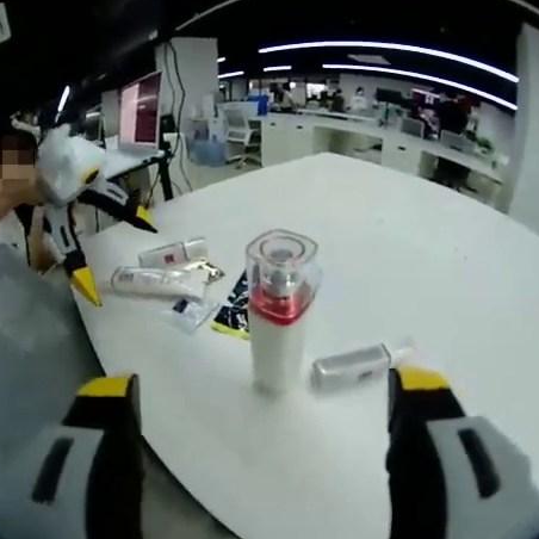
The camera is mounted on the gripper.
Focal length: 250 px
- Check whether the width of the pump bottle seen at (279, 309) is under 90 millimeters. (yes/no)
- yes
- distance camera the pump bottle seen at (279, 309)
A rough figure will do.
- 0.16 meters
